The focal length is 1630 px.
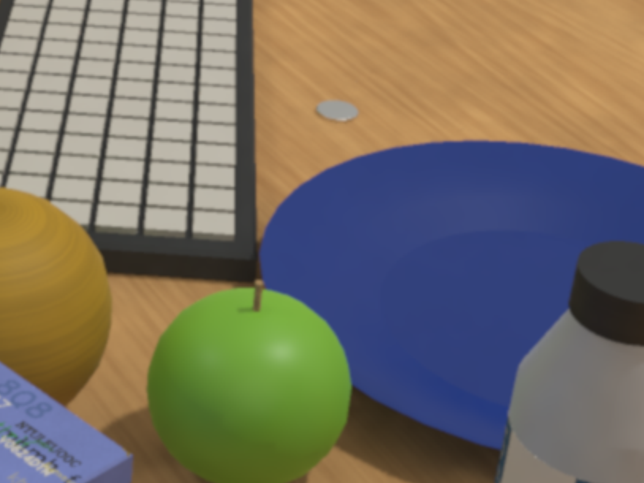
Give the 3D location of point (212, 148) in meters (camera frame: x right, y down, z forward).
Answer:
(-0.046, -0.040, 0.691)

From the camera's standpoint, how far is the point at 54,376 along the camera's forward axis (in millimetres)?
508

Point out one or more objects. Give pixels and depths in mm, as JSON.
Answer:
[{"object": "plate", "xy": [497, 273], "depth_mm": 654}, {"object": "keyboard", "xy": [124, 92], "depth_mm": 728}, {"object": "coin", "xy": [336, 111], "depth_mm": 767}]

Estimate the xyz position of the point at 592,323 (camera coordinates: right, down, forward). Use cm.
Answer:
(6.9, 2.1, 42.4)

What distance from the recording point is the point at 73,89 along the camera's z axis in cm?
73.2

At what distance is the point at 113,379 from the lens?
22.52 inches

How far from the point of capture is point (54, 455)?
16.32 inches

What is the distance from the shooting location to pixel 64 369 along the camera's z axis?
0.510 metres

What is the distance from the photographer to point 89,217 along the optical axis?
0.634 meters

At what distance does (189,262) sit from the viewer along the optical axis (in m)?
0.627

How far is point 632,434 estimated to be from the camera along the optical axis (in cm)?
42.6
